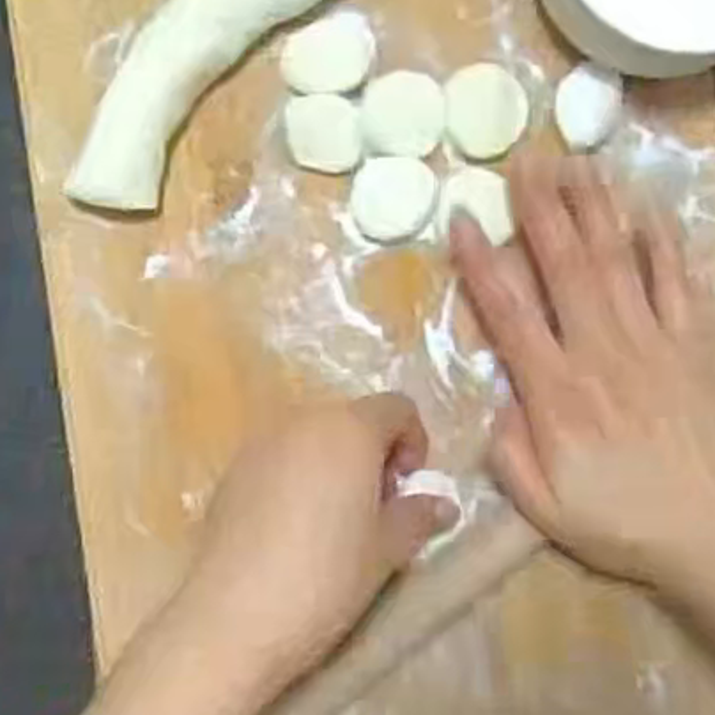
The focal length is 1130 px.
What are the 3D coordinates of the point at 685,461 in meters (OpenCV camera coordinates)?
(0.128, 0.040, 0.438)

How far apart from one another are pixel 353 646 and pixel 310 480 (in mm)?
102

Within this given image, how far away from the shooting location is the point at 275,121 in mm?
472

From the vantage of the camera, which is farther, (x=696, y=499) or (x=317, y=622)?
(x=696, y=499)

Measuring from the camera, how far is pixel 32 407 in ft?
1.53

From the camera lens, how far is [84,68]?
472mm

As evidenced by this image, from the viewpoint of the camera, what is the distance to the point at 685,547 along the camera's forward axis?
1.431 feet

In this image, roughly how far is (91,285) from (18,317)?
0.104ft

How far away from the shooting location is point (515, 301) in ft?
1.43

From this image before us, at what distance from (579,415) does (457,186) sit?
0.11m

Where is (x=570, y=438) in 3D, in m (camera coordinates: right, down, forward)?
(0.082, 0.031, 0.432)

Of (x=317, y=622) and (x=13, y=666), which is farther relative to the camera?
(x=13, y=666)

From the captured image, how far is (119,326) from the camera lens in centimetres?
47.0

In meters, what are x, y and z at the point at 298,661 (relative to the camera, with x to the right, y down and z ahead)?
(-0.019, 0.098, 0.369)

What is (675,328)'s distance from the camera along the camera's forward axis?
44.6 centimetres

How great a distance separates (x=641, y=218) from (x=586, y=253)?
3.3 centimetres

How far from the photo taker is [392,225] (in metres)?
0.47

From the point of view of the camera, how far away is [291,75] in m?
0.47

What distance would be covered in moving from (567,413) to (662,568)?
0.07m

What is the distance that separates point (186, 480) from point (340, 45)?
0.19 meters
